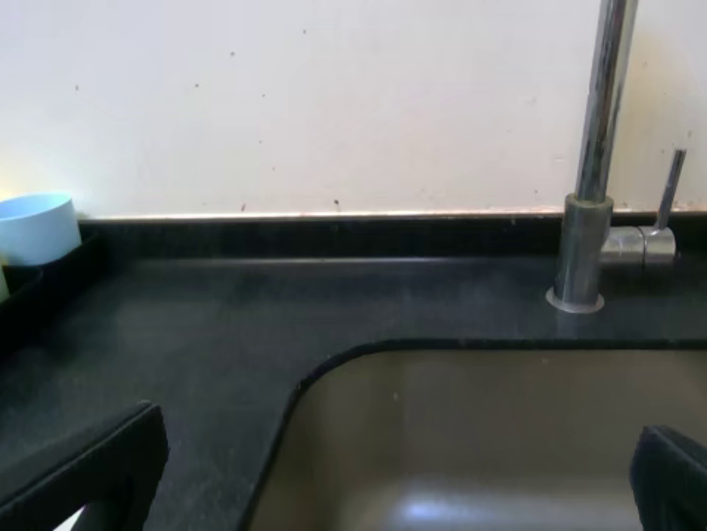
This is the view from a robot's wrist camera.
I need the approach-axis distance from the fingertips to the faucet. In mm, please. Number only. Answer: 281
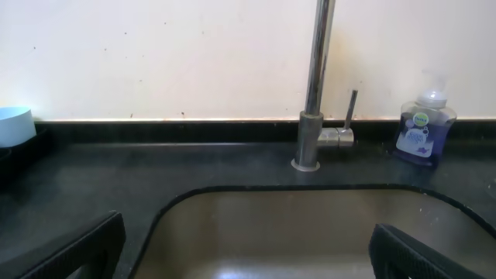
I need the approach-axis distance from the fingertips to the soap bottle. In mm, please. Number only. Answer: 321
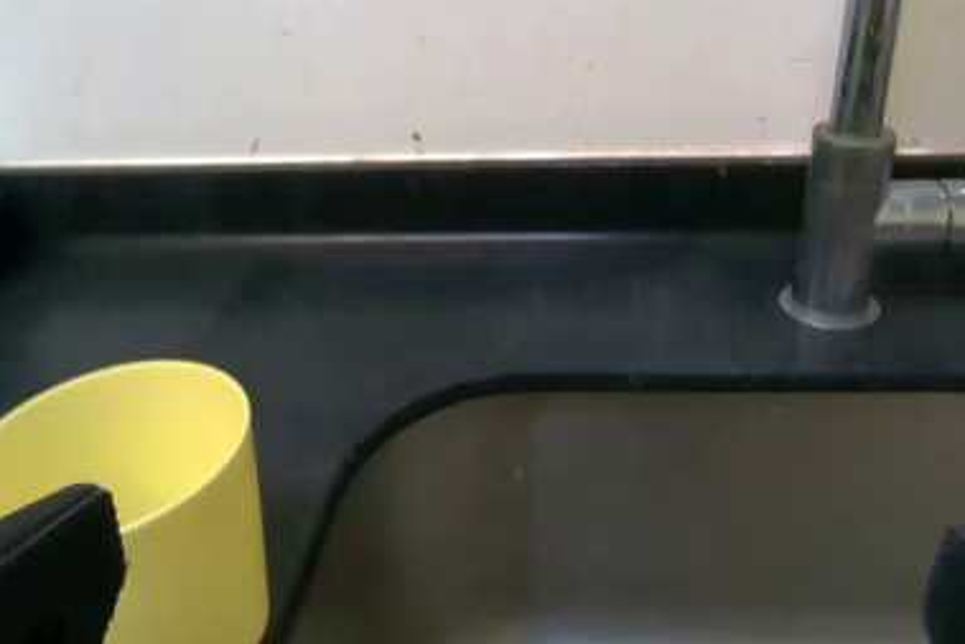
I need the approach-axis distance from the fingertips to the yellow cup near column 133, row 428. In mm, please. Number only. Answer: 137
